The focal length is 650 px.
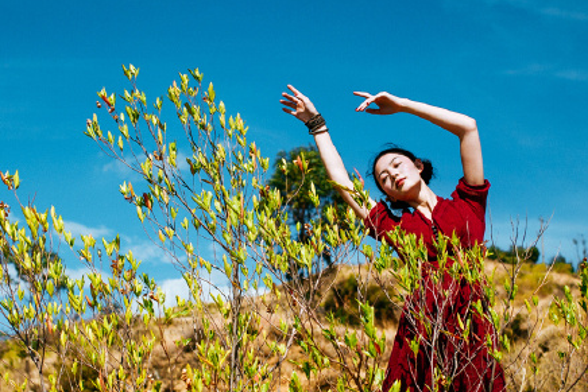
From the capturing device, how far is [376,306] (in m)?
7.12

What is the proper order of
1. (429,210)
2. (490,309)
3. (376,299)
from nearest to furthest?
(490,309) < (429,210) < (376,299)

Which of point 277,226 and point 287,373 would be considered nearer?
point 277,226

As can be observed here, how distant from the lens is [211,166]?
2.80 metres

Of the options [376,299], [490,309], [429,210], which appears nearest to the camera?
[490,309]

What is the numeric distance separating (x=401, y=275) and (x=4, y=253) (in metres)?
1.63

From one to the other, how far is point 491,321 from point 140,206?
1539mm

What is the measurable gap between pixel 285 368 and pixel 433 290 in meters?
1.02

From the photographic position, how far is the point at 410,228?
10.3 ft

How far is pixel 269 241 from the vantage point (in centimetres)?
272

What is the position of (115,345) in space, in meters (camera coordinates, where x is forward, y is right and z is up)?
(2.95, -0.82, -0.70)

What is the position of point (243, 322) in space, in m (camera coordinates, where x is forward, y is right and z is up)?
(2.69, -0.21, -0.54)

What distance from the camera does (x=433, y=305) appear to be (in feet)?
9.62

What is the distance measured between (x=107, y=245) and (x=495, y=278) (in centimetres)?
165

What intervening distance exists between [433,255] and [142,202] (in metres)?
1.37

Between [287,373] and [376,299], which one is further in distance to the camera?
[376,299]

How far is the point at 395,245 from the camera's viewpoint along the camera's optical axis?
2721 mm

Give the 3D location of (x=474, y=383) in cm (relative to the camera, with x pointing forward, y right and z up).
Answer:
(299, 85, -89)

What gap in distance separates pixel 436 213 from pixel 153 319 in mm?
1459

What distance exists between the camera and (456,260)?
2695mm

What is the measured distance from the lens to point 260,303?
2766 millimetres

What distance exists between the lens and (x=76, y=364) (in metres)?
2.70

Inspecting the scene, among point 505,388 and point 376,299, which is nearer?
point 505,388
